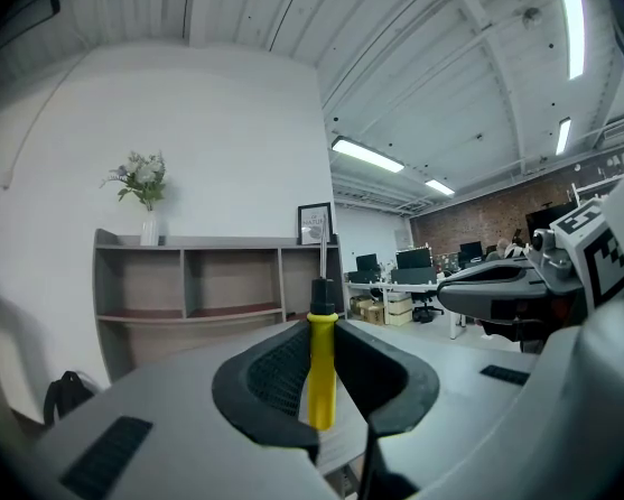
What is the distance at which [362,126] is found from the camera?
1.88 m

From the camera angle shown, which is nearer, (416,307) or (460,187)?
(416,307)

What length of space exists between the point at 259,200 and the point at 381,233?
4764 mm

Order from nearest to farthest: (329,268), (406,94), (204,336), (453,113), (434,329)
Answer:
(204,336) → (329,268) → (406,94) → (453,113) → (434,329)

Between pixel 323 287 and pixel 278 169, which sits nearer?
pixel 323 287

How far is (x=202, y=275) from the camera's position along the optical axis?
588mm

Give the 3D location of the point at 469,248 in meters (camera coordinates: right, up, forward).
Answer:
(4.140, -0.017, 3.431)

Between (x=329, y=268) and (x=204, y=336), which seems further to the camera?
(x=329, y=268)

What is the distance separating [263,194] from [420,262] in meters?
2.59

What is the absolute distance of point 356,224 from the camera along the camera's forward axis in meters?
4.52

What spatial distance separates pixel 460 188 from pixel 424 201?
1185 mm

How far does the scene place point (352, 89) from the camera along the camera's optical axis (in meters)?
1.31

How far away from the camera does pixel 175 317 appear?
0.43 m

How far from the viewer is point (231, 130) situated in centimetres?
68.4

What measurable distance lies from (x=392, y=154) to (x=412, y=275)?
2093mm

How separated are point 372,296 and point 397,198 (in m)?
2.83

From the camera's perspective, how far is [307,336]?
10.4cm

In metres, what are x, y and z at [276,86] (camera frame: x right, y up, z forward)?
(-0.253, 1.075, 0.831)

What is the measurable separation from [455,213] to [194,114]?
6.04m

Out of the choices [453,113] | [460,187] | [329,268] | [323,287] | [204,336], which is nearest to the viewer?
[323,287]

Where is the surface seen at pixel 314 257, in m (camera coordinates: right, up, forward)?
(0.010, -0.035, 0.806)

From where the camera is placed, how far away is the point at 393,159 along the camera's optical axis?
198.7 cm

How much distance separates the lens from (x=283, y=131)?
2.680ft
